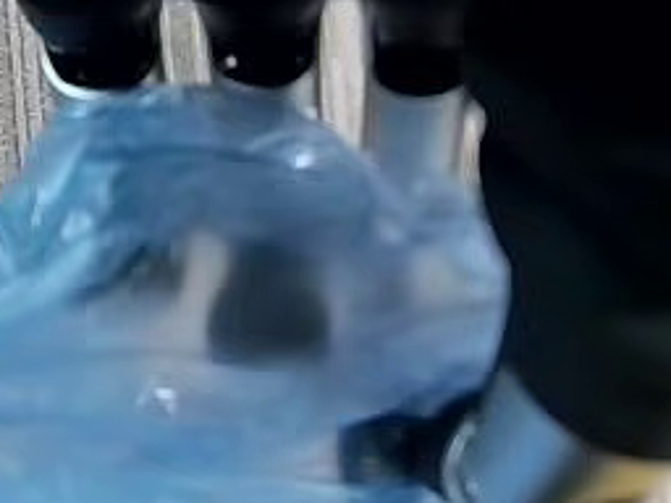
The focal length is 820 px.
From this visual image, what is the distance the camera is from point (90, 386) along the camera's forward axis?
12.9cm

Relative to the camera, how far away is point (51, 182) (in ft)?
0.47

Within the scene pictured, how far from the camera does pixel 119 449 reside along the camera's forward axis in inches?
5.02

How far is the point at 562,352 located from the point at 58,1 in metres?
0.07

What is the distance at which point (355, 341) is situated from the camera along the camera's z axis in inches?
4.63

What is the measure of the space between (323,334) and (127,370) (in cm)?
3.2

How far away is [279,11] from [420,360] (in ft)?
0.16

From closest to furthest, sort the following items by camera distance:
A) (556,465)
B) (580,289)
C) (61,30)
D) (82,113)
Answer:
(580,289) < (556,465) < (61,30) < (82,113)

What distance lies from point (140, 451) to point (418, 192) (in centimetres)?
5.8

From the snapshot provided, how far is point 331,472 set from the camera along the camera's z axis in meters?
0.12

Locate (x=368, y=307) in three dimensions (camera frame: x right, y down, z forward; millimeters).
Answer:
(5, 8, 117)

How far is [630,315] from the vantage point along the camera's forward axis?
53 mm

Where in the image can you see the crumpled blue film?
[66,485]

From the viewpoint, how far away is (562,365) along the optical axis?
63mm

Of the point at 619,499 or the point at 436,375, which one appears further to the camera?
the point at 436,375

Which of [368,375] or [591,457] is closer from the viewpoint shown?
[591,457]

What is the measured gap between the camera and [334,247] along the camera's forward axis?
0.395 ft

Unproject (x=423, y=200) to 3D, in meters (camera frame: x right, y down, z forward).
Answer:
(0.013, -0.007, 0.117)
